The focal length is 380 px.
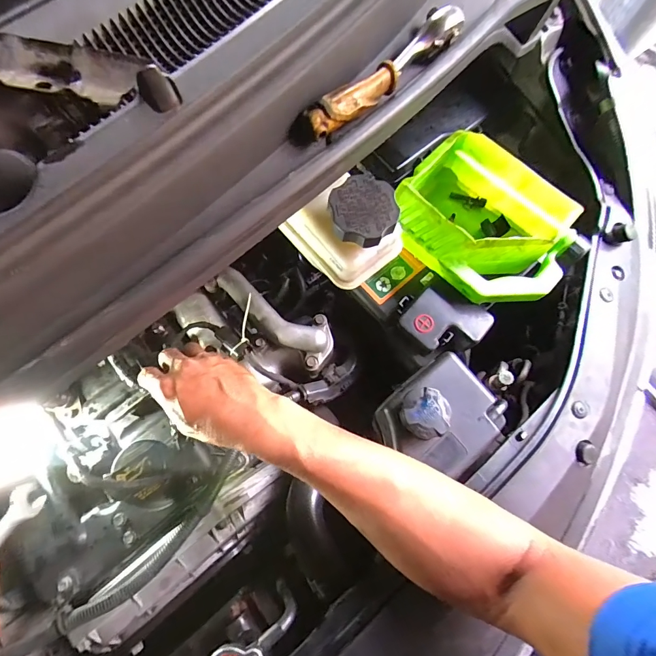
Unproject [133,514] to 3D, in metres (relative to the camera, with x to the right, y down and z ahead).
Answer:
(-0.211, 0.202, 0.412)

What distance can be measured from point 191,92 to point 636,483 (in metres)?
1.778

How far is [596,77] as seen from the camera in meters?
0.490

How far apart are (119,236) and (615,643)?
39.2 centimetres

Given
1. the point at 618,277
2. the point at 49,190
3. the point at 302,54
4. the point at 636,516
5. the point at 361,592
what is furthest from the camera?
the point at 636,516

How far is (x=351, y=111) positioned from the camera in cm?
28.8

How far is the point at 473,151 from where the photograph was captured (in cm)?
49.2

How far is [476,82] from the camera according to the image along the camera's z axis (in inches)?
25.42

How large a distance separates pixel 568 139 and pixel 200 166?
534 mm

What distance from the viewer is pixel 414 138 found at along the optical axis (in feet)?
1.866

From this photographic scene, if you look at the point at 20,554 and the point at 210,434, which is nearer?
the point at 210,434

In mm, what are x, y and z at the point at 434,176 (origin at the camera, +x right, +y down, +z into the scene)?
(151, -217, 542)

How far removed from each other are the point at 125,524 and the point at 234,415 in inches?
8.34

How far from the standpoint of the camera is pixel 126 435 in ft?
1.521

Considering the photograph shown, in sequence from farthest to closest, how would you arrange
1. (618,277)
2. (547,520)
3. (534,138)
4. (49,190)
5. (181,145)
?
(534,138) → (618,277) → (547,520) → (181,145) → (49,190)

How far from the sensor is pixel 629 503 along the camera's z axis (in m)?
1.347

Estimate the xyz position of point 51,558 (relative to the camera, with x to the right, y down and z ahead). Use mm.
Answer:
(-284, 237, 391)

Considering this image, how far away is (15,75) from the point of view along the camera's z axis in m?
0.240

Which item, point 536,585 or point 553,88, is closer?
point 536,585

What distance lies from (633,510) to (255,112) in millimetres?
1755

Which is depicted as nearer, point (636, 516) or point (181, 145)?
point (181, 145)

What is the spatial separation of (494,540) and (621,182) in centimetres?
49.2

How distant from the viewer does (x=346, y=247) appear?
1.118 feet
